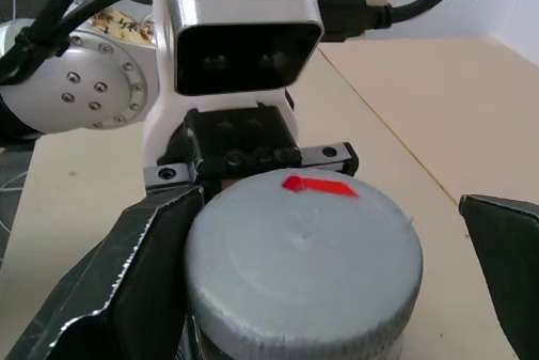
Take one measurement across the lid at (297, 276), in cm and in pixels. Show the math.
Real size ≈ 4.4 cm
Edges: (186, 247), (413, 308)
Size in pixels = √((413 - 186)² + (308 - 247)²) = 235 px
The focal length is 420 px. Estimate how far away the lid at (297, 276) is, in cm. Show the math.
Depth = focal length · real size / size in pixels = 420 · 4.4 / 235 = 7.9 cm
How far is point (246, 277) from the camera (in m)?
0.08
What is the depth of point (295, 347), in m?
0.07
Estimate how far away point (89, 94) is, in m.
0.20
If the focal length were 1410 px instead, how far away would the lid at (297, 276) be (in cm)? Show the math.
Depth = focal length · real size / size in pixels = 1410 · 4.4 / 235 = 26.4 cm
